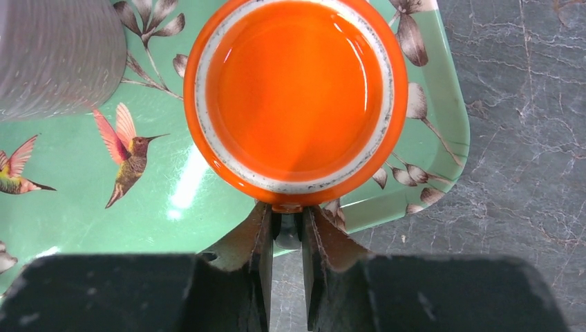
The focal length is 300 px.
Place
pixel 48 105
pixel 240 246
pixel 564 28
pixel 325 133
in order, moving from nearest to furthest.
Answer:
pixel 240 246
pixel 325 133
pixel 48 105
pixel 564 28

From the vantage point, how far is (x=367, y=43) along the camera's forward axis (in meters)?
0.10

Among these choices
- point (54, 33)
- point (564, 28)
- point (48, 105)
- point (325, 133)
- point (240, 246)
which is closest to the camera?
point (240, 246)

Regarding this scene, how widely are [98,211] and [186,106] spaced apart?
0.497ft

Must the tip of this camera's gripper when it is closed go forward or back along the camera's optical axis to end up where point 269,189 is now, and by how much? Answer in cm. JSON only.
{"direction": "back", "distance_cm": 4.3}

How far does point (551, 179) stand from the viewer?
0.622 feet

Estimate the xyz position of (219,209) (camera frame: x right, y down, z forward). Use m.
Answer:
(-0.049, 0.029, 0.203)

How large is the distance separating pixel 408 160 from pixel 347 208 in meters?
0.05

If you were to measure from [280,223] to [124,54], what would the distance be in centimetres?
15.0

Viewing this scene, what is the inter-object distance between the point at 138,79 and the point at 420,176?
0.628ft

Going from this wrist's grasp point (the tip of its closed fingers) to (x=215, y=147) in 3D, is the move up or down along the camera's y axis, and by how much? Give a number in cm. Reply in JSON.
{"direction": "up", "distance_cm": 2.4}

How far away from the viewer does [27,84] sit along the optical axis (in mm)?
129

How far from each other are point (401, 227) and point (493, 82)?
0.11 metres

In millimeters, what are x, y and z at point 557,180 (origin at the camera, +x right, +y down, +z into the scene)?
(170, 8, 189)

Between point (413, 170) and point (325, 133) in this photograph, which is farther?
point (413, 170)

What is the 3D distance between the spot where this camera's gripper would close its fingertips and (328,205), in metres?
0.06

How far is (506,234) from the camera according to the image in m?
0.20

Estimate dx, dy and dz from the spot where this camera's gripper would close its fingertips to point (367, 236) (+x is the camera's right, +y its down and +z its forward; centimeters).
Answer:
(5.3, 3.1, 5.4)

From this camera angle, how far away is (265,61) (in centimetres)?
10.5

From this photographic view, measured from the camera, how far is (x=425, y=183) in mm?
187

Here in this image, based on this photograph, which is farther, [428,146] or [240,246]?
[428,146]

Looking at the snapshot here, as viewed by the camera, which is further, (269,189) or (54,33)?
(54,33)

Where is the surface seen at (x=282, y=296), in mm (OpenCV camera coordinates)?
(-6, 93, 214)

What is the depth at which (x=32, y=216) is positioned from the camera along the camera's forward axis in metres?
0.21

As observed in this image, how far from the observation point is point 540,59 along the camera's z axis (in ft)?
0.59

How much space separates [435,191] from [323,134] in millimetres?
106

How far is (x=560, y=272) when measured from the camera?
0.20 meters
